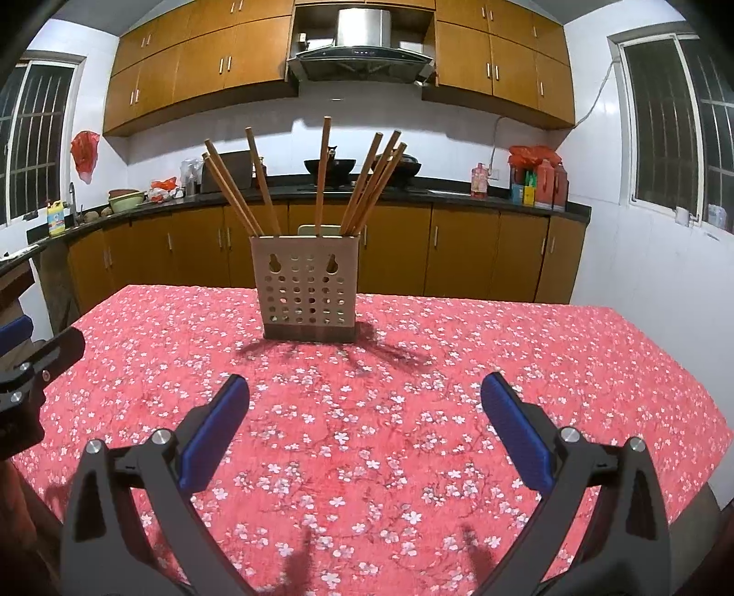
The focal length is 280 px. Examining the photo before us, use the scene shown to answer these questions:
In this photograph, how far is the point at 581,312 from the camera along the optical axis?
0.499 metres

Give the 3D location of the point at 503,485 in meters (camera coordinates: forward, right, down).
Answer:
(0.177, 0.115, 0.155)

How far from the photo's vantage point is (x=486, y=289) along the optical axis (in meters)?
1.630

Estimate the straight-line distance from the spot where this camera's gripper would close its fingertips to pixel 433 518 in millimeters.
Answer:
137

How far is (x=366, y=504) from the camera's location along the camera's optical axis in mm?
170

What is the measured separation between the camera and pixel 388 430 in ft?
0.791

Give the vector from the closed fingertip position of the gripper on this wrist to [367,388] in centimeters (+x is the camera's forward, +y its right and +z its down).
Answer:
(16.5, 0.1, 5.9)

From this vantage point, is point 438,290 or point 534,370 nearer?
point 534,370

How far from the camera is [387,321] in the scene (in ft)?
1.427

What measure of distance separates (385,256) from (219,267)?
97.4 centimetres

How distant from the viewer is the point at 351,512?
0.163 m

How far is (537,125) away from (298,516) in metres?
2.599

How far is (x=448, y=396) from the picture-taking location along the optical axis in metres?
0.284

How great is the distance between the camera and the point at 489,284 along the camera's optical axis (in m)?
1.618

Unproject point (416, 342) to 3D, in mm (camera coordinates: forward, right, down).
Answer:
(384, 70, 60)

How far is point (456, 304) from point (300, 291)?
29.5cm

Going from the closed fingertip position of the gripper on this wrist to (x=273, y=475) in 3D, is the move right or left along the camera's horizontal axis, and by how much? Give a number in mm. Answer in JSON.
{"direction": "left", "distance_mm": 76}

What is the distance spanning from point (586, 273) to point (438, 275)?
112.1 cm

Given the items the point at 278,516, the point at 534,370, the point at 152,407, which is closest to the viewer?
the point at 278,516

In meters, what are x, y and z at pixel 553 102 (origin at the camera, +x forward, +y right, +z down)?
(1.292, 1.335, -1.395)

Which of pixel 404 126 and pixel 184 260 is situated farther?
pixel 404 126

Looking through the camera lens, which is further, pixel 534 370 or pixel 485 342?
pixel 485 342

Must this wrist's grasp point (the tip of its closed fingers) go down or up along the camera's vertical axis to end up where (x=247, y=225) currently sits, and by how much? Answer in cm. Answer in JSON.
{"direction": "up", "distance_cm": 12.4}

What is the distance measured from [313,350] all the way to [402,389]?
128mm

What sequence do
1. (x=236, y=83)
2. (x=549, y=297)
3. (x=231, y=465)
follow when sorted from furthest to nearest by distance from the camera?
(x=549, y=297) → (x=236, y=83) → (x=231, y=465)

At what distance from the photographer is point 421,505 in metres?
0.169

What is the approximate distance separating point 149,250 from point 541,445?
2.014 meters
